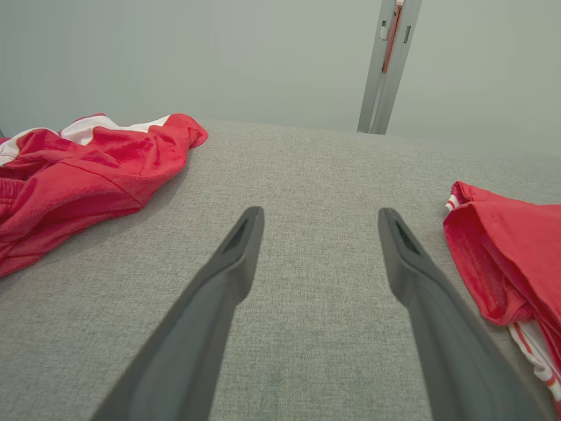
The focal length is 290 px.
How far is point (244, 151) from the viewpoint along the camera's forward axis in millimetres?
350

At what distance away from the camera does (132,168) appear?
298 mm

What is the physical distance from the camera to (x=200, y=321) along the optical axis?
2.65 inches

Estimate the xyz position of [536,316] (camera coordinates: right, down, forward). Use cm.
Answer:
(15.7, 6.6, 15.8)

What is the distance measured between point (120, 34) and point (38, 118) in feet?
1.166

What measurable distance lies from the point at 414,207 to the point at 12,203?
12.45 inches

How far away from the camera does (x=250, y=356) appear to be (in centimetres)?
17.3

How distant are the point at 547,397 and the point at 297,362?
0.487 feet

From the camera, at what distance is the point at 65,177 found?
21.0 centimetres

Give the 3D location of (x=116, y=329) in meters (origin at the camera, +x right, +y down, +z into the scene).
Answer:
(-0.099, 0.072, 0.185)

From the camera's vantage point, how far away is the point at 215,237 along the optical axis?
0.239m

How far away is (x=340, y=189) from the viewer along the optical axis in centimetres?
29.1

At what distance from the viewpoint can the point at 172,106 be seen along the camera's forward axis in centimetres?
75.5

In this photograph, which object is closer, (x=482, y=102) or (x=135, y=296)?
(x=135, y=296)

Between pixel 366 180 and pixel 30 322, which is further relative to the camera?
pixel 366 180

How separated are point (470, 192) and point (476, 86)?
57.8 cm

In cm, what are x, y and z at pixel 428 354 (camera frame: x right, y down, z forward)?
(3.5, 3.4, 6.4)

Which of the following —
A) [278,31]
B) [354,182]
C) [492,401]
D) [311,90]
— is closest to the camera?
[492,401]

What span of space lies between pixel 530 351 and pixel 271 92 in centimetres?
69.6

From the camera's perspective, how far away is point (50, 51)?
69.2 centimetres

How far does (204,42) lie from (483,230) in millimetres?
689

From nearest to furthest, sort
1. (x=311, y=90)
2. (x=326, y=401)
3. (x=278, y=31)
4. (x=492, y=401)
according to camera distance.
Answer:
(x=492, y=401) < (x=326, y=401) < (x=278, y=31) < (x=311, y=90)

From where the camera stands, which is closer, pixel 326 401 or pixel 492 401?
pixel 492 401
